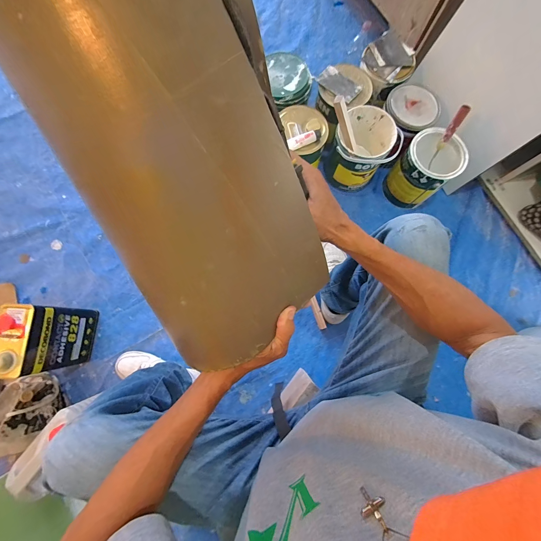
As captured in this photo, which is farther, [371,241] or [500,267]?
[500,267]

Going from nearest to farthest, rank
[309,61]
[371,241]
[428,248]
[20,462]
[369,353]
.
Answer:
[371,241]
[428,248]
[369,353]
[20,462]
[309,61]

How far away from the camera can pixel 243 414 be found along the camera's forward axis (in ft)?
2.662

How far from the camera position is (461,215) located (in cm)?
95.0

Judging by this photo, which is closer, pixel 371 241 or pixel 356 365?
pixel 371 241

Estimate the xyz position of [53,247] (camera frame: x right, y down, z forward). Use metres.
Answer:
(-0.756, -0.080, 0.915)

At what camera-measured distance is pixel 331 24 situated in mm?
1110

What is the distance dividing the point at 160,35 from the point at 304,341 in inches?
31.60

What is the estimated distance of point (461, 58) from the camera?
0.778m

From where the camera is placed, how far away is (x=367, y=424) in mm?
303

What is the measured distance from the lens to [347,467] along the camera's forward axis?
24.7 cm

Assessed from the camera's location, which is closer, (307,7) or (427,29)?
(427,29)

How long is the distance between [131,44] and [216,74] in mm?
67

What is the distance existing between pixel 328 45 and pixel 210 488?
4.879 ft

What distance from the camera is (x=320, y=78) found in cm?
80.5

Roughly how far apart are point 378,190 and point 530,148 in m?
0.537

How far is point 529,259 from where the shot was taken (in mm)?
926

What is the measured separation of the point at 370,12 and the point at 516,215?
1.001m

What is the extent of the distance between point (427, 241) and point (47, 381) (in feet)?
3.321

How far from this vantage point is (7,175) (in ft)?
3.214

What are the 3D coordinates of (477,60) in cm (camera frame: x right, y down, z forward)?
(58.7, -59.4, 74.5)

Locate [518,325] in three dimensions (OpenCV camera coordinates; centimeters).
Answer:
(84.2, 18.7, 89.5)

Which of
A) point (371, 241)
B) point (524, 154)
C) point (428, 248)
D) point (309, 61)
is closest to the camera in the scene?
point (371, 241)
